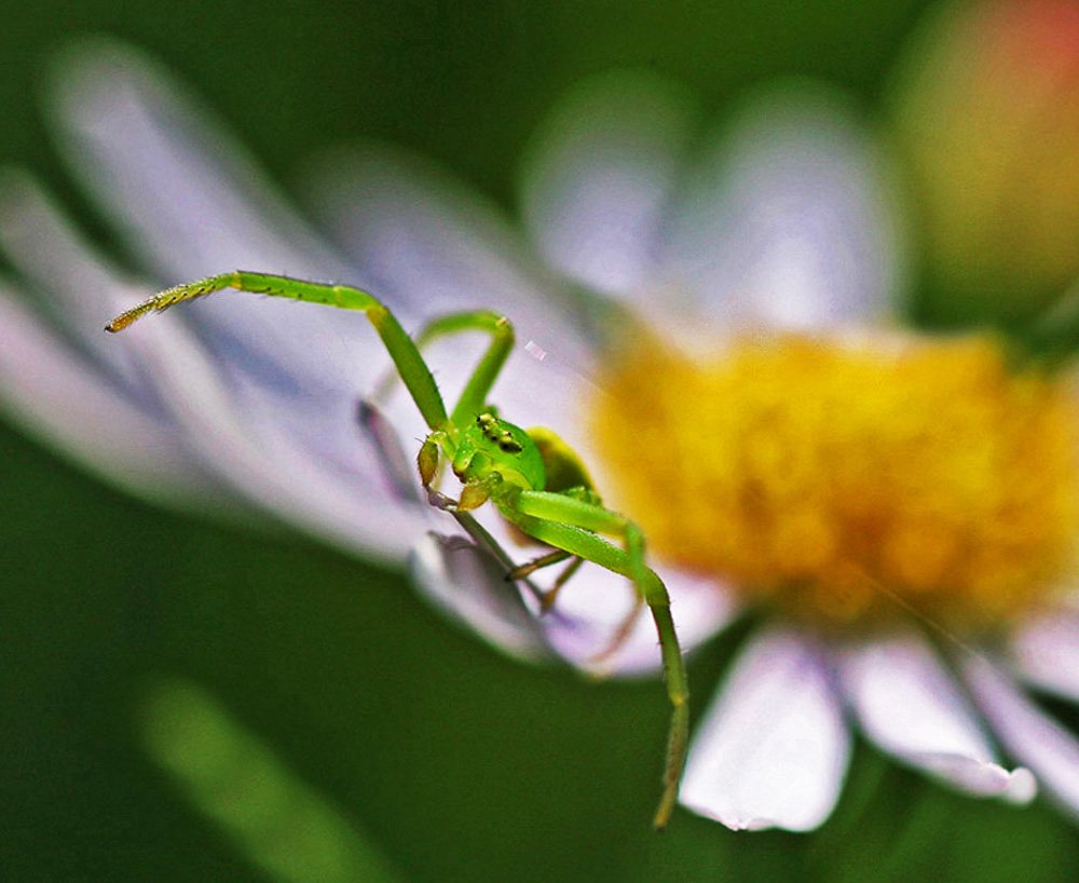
sensor-to-green spider near 497,470 distance: 5 cm
